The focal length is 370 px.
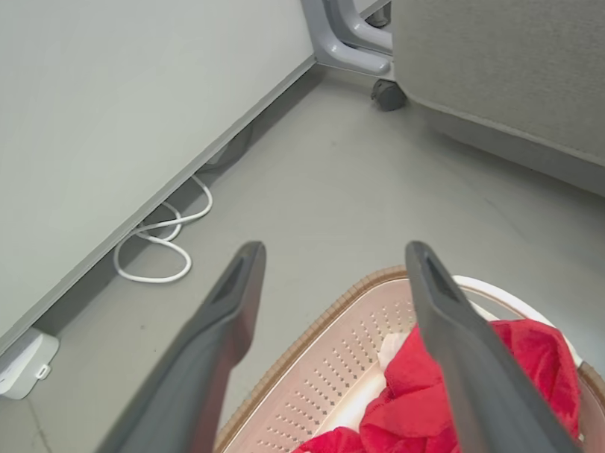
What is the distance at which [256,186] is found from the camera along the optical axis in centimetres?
65.1

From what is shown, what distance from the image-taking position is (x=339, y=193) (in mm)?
589

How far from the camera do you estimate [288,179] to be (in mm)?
639

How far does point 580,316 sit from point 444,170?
0.905 ft

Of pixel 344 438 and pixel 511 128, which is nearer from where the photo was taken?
pixel 344 438

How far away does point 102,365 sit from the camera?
54.3 centimetres

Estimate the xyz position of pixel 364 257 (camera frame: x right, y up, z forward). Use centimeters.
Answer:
(8.9, -4.4, 51.0)

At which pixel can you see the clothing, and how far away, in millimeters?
(406, 418), 300 millimeters

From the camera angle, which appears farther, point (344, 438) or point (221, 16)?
point (221, 16)

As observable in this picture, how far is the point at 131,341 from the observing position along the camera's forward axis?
21.73 inches

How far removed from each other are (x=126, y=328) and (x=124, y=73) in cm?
35.8

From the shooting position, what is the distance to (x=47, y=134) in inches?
17.93

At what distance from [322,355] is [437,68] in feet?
1.161

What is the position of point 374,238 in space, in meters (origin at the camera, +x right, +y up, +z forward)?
(0.105, -0.017, 0.523)

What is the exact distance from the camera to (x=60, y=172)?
484 mm

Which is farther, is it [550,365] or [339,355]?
[339,355]

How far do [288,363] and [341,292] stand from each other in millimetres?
200

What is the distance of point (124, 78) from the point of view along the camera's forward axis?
48.7 cm
